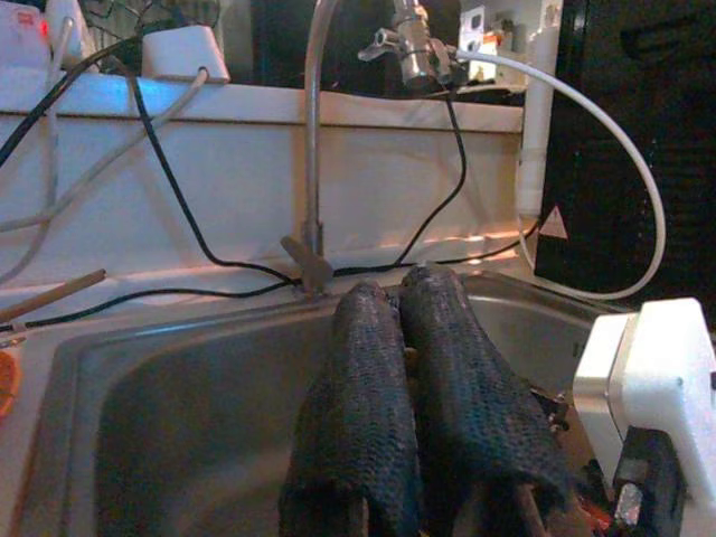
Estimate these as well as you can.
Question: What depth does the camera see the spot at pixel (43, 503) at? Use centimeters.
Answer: 23.3 cm.

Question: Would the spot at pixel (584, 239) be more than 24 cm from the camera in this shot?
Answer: Yes.

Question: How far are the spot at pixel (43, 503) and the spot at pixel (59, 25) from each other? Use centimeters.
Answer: 38.9 cm.

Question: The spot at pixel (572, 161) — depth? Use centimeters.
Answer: 55.5 cm.

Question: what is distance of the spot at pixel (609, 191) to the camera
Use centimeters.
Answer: 52.0 cm.

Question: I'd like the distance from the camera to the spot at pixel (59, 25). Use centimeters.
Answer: 39.6 cm.

